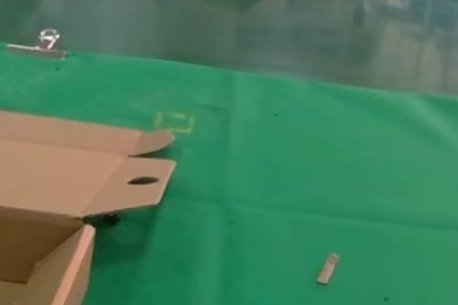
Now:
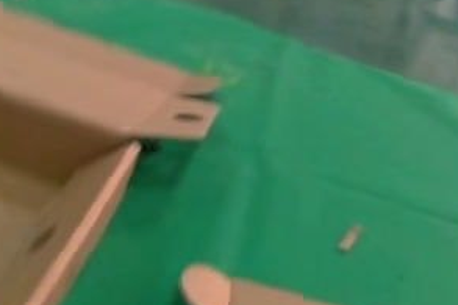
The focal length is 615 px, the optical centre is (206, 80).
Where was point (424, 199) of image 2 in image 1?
[395, 209]
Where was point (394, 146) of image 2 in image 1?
[358, 160]
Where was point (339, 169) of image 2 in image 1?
[307, 198]
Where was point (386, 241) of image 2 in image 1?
[365, 263]
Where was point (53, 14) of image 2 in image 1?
out of view
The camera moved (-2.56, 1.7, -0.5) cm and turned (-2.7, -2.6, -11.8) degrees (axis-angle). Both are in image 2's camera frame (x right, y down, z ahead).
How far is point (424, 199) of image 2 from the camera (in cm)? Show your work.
Same point in image 1: (395, 209)
Lens distortion: small
With the camera's turn undone = (395, 209) rotated by (2.7, 2.6, 11.8) degrees = (396, 220)
Parallax in x = 396 - 424 = -28 px
Pixels from centre = 396 - 206 = 190 px
Depth = (focal length * move right - pixels from centre * move ahead) / parallax = (615 * (-2.56) - 190 * (-0.5)) / (-28) = (-1574.4 - (-95)) / (-28) = -1479.4 / (-28) = 52.8 cm
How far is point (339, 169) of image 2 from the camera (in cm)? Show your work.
Same point in image 1: (307, 198)
Lens distortion: small
With the camera's turn undone = (307, 198) rotated by (2.7, 2.6, 11.8) degrees = (311, 190)
Parallax in x = 311 - 339 = -28 px
Pixels from centre = 311 - 206 = 105 px
Depth = (focal length * move right - pixels from centre * move ahead) / parallax = (615 * (-2.56) - 105 * (-0.5)) / (-28) = (-1574.4 - (-52.5)) / (-28) = -1521.9 / (-28) = 54.4 cm
